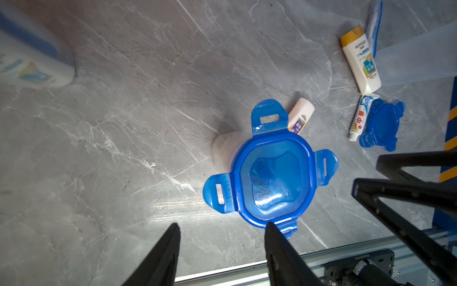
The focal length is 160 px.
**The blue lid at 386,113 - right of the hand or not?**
yep

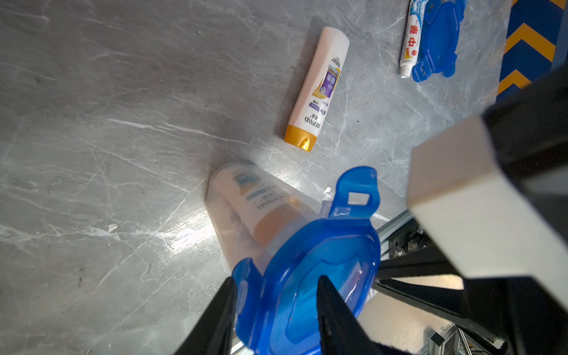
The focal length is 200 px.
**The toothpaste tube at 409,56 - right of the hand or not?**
yep

